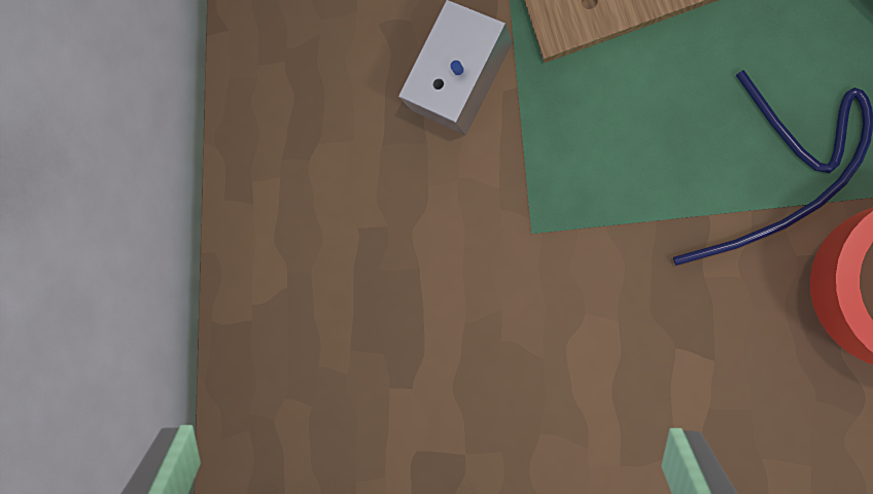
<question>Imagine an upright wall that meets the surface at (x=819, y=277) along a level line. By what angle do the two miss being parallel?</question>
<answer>0 deg</answer>
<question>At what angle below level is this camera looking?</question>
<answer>75 deg</answer>
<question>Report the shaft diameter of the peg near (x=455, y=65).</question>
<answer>7 millimeters</answer>
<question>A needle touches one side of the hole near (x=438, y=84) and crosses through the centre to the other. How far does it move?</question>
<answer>7 millimeters</answer>
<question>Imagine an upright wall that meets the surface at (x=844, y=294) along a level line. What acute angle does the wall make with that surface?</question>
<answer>90 deg</answer>
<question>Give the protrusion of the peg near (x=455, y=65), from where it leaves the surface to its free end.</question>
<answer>8 millimeters</answer>
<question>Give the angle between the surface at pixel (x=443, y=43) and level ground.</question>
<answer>0 deg</answer>
